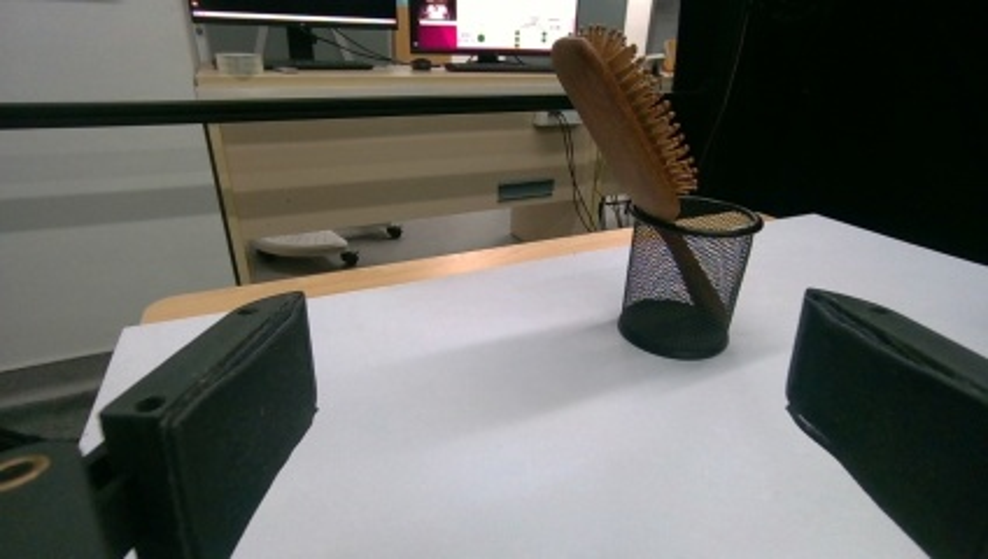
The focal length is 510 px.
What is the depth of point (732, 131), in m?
1.469
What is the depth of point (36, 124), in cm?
83.9
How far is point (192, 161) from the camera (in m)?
1.225
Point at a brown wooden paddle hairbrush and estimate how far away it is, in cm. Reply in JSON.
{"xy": [609, 85], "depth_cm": 27.2}
